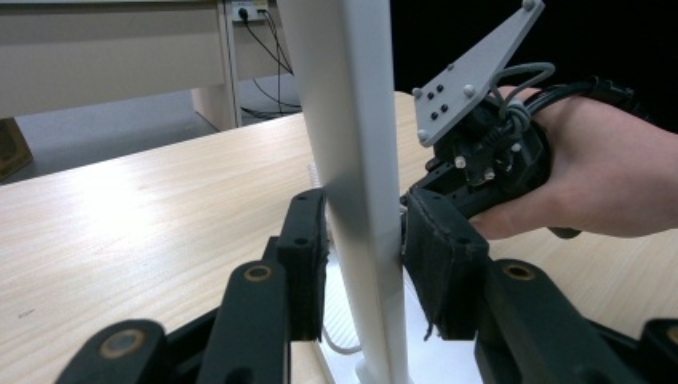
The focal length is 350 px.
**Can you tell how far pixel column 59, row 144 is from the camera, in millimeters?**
1753

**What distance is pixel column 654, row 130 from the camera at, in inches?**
6.9

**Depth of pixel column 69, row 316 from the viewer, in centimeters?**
24.7

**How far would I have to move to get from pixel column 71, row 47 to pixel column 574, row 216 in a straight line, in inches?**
62.7

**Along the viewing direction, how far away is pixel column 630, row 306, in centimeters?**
28.2

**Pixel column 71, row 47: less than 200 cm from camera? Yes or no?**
yes

